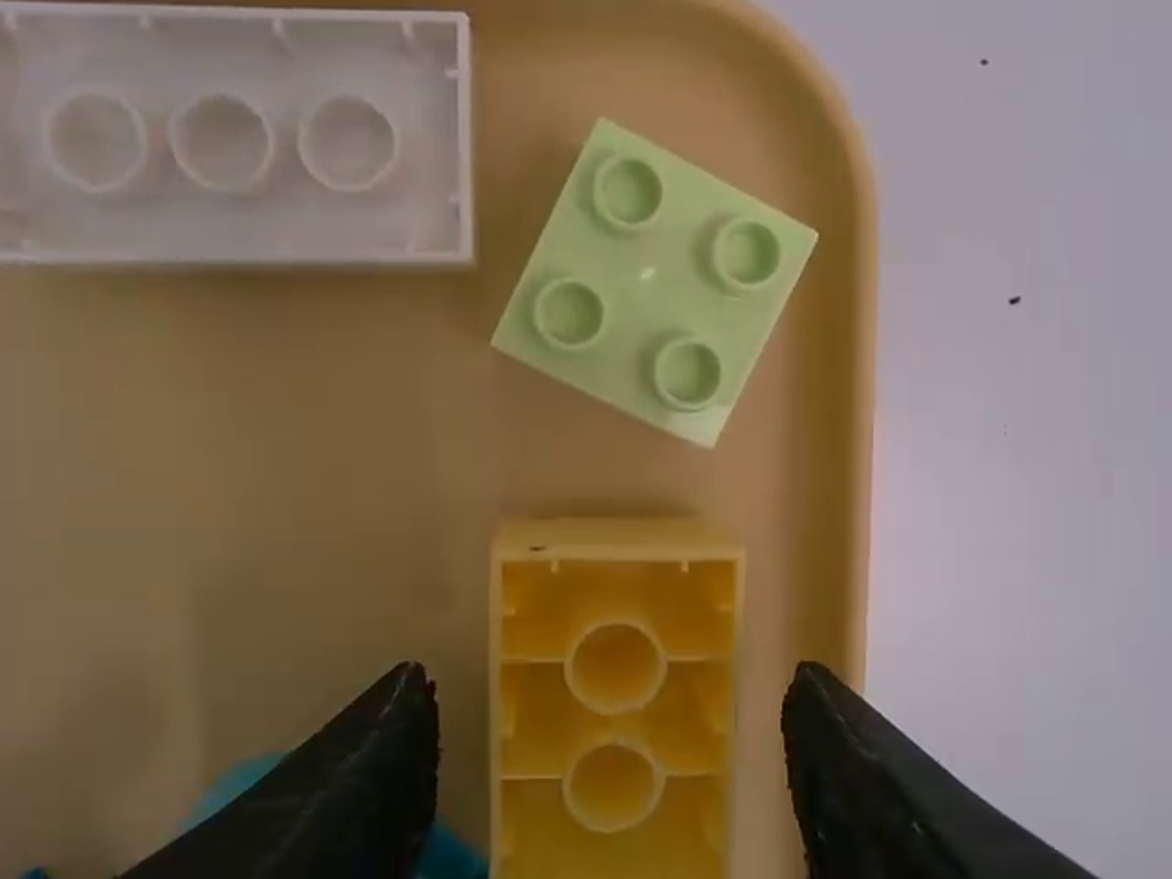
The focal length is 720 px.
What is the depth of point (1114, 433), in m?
0.118
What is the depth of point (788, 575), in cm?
11.4
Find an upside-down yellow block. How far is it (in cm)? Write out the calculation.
Location: (616, 768)
Edges: (491, 699), (733, 699)
Size in the image = 733 − 491 = 242 px
Real size ≈ 3.1 cm
Distance = focal length × real size ÷ size in the image = 720 × 3.1 ÷ 242 = 9.2 cm
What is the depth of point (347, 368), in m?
0.107
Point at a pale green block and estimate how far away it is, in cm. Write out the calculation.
Location: (656, 284)
Edges: (598, 398), (710, 174)
Size in the image = √((710 − 598)² + (398 − 174)²) = 250 px
Real size ≈ 3.2 cm
Distance = focal length × real size ÷ size in the image = 720 × 3.2 ÷ 250 = 9.2 cm
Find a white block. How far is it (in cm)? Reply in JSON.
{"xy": [229, 138], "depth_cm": 9.3}
